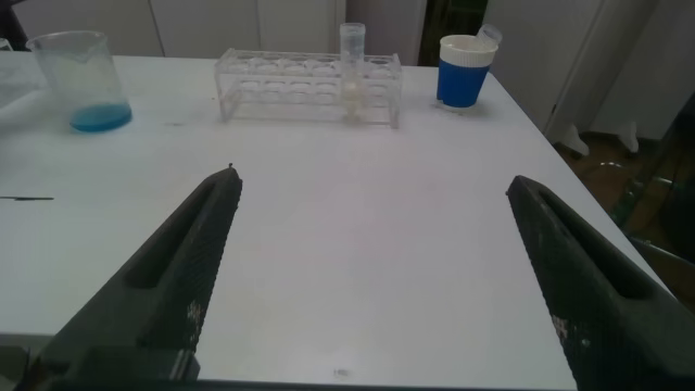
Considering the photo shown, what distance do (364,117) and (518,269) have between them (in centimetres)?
28.2

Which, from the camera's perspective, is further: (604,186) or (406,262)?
(604,186)

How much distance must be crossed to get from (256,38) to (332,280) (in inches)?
50.14

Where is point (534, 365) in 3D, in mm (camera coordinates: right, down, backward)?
(130, 114, -239)

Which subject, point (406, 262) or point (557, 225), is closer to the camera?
point (557, 225)

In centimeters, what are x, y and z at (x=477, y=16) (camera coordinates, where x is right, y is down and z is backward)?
(87.3, -120.4, -230.9)

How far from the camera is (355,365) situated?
237 mm

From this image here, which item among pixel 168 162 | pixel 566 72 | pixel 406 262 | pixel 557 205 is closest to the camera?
pixel 557 205

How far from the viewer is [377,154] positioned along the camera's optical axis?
1.404ft

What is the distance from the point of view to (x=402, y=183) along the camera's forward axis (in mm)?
386

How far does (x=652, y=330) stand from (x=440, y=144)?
39.8 centimetres

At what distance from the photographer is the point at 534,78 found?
1.500 metres

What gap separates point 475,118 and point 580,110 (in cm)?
151.4

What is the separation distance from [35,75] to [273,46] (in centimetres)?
83.2

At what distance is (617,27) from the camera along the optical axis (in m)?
1.410

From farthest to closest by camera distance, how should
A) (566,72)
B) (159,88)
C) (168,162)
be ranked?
(566,72) → (159,88) → (168,162)

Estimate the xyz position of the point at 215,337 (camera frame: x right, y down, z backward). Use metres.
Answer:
(-0.092, 0.098, -0.249)

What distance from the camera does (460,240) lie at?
324 millimetres

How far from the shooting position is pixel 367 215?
1.138 feet

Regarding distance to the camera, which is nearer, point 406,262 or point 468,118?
point 406,262

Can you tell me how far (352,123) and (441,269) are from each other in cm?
25.8

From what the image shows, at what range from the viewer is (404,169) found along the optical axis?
15.98 inches

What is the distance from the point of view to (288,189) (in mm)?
373
